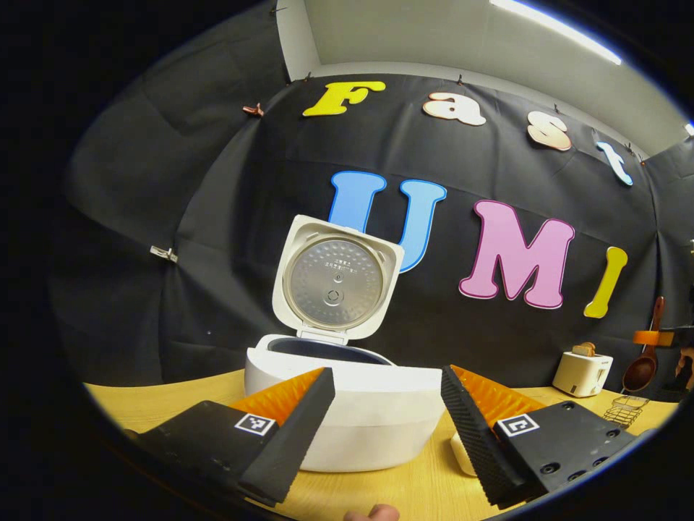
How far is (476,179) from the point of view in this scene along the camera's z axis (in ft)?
1.85

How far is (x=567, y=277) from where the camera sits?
44.7cm

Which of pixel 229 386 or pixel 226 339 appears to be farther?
pixel 226 339

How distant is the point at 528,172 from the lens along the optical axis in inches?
20.28

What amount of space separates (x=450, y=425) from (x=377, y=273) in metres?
0.40

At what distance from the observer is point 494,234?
530 millimetres

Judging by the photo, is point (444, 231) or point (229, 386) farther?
point (444, 231)

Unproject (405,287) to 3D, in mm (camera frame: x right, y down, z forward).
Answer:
(154, 83, 597)

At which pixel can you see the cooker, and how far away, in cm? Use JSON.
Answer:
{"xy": [353, 405], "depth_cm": 14.7}

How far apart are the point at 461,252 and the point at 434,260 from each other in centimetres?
7.9

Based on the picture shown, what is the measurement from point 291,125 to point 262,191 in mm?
350

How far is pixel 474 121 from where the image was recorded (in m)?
0.60

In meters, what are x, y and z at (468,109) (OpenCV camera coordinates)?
(0.419, -0.668, 0.611)

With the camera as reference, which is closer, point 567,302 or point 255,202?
point 567,302

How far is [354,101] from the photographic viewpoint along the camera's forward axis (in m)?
0.74

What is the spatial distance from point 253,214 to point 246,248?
0.423 ft

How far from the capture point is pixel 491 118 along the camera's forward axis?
22.77 inches

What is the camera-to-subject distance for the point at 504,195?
53.3 cm
